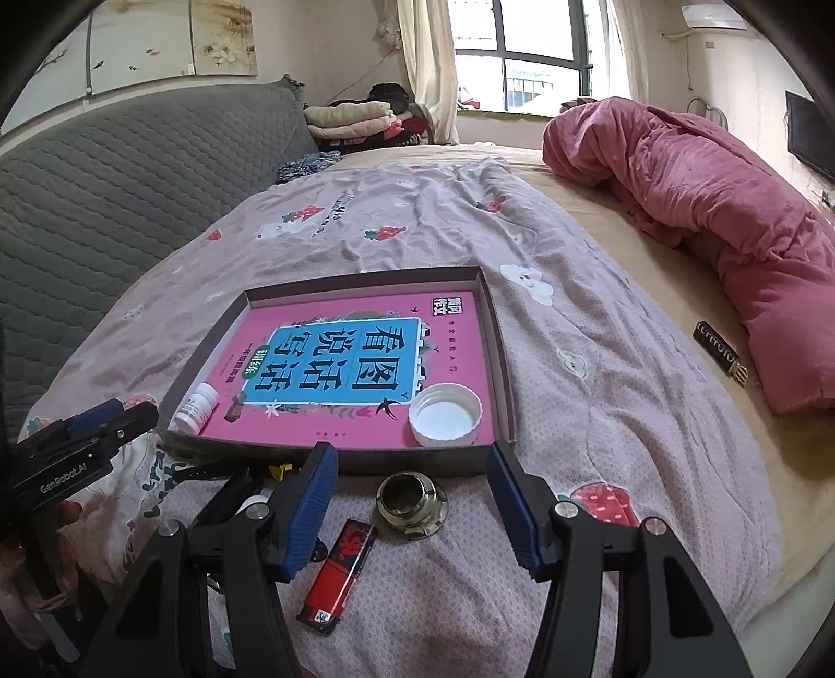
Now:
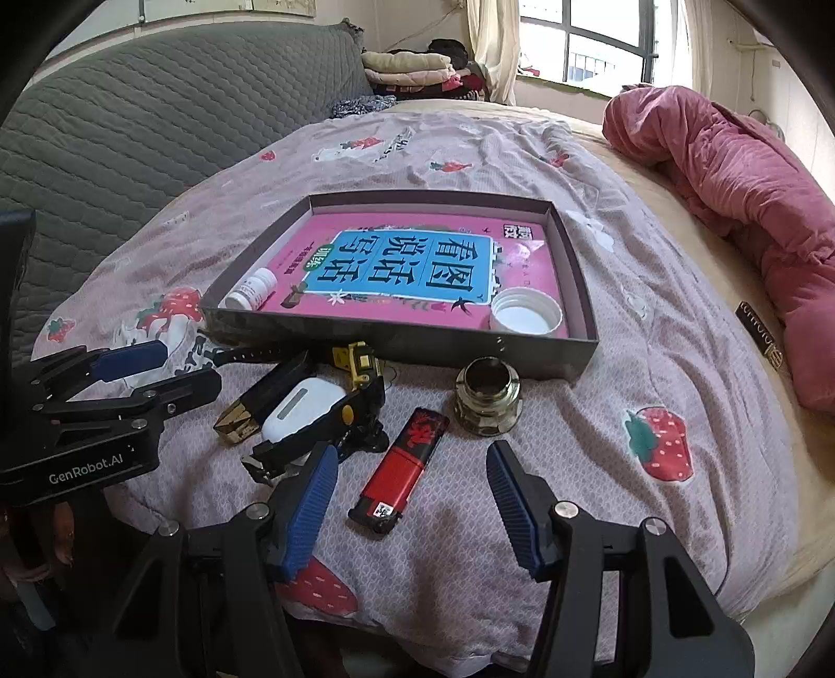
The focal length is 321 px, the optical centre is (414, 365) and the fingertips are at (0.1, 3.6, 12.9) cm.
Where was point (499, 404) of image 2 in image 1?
[417, 516]
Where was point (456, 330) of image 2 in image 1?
[372, 450]
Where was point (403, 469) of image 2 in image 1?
[337, 579]
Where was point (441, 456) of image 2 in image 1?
[373, 562]
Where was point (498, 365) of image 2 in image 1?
[412, 481]
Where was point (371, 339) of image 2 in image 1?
[299, 459]
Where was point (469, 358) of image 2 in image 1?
[390, 469]
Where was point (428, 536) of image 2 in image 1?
[365, 634]
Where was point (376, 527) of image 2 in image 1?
[319, 629]
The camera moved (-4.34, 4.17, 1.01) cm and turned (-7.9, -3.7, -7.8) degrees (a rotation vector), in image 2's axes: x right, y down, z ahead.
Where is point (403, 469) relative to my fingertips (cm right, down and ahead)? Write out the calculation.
Same point in image 1: (337, 579)
Lens distortion: too large to triangulate
Estimated depth ≈ 15.9 cm
Right of the camera ≈ -0.6 cm
Down from the camera ≈ 5.3 cm
From the fingertips = (right, down, depth) - fingertips = (-0.6, 5.3, 15.9) - (0.1, 3.6, 12.9) = (-0.7, 1.7, 3.0) cm
Would the fingertips close on that exact spot? no
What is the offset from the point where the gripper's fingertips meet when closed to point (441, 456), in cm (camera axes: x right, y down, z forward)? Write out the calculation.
Same point in image 1: (373, 562)
Lens distortion: too large to triangulate
Estimated depth ≈ 17.6 cm
Right of the camera ≈ 1.5 cm
Down from the camera ≈ 5.2 cm
From the fingertips = (right, down, depth) - fingertips = (1.5, 5.2, 17.6) - (0.1, 3.6, 12.9) = (1.4, 1.6, 4.7) cm
Would the fingertips close on that exact spot? no
